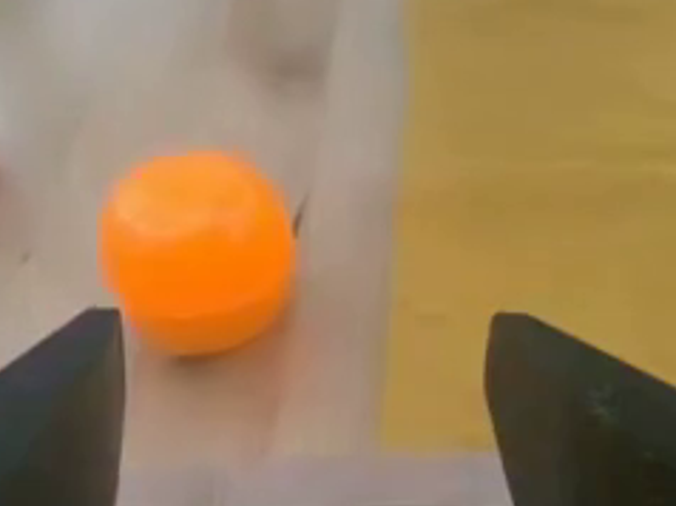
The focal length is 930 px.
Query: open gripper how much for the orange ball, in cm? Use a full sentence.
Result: Measured across, the orange ball comes to 5.1 centimeters.
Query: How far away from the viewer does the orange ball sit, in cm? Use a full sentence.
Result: Measured from the camera, the orange ball is 23.6 centimeters away.
